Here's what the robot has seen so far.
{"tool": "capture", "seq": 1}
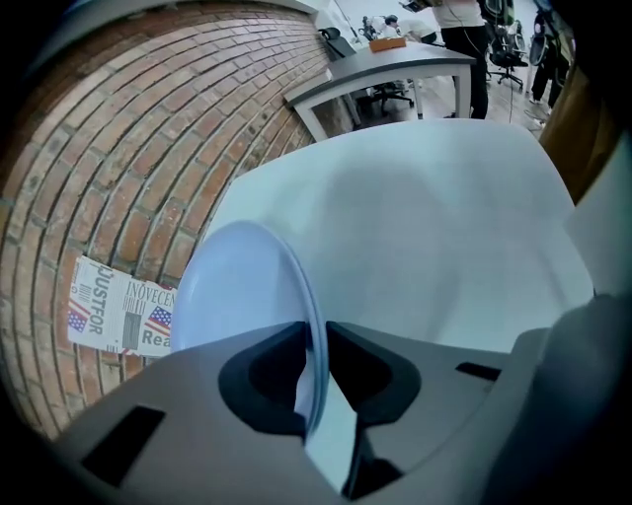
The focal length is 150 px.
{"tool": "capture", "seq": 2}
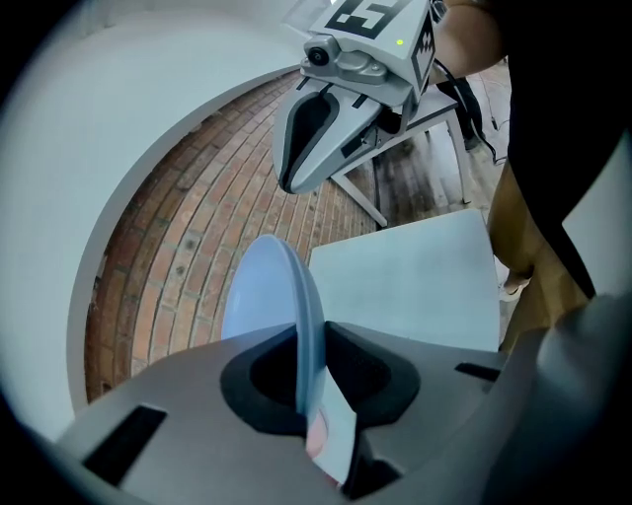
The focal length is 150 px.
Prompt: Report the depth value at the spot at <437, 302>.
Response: Roughly 10.5in.

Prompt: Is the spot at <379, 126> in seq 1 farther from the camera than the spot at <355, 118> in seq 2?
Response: Yes.

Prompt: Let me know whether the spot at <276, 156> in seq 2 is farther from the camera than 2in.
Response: Yes.

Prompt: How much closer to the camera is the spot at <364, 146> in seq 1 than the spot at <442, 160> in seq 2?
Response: 33.9in.

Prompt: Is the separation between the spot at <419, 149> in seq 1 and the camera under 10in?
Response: Yes.

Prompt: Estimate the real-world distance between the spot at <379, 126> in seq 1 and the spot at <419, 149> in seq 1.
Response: Roughly 3.3in.

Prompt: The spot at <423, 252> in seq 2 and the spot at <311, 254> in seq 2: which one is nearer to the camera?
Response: The spot at <423, 252> in seq 2.

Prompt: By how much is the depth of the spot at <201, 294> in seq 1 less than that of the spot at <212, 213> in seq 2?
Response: 11.6in.

